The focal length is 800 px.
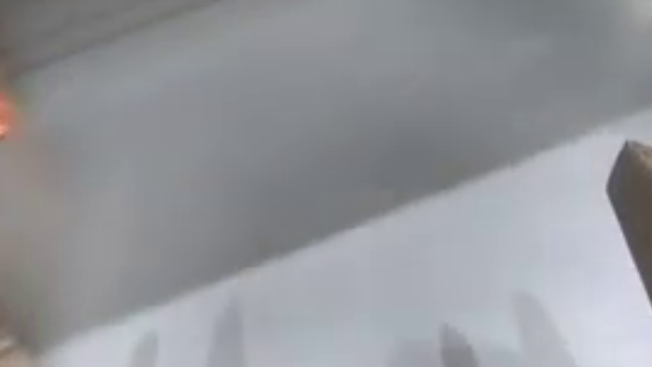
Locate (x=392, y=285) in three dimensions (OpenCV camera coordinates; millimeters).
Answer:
(22, 36, 280)

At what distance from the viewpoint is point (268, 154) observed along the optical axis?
0.321m

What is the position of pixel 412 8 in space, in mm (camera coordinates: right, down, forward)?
(38, -80, 375)

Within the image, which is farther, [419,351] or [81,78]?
[81,78]

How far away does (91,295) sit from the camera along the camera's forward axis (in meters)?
0.281

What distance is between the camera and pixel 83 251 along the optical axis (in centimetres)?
29.4

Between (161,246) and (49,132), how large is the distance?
85mm

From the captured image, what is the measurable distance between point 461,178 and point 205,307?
10.8 centimetres

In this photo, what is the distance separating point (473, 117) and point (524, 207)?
0.158ft

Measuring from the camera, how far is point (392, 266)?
285 mm

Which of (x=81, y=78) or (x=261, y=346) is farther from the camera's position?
(x=81, y=78)

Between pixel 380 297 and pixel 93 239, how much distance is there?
0.363ft

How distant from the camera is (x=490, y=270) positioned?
28.3cm

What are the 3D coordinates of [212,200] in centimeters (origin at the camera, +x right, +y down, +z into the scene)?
(-4.5, 0.7, 30.8)

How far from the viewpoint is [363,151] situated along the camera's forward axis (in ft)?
1.051

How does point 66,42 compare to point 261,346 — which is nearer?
point 261,346

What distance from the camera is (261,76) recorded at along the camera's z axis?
13.84 inches

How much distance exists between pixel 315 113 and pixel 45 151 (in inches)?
4.55

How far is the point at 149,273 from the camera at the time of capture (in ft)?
0.940

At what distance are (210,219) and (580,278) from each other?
133 mm

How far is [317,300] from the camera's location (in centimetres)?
27.7
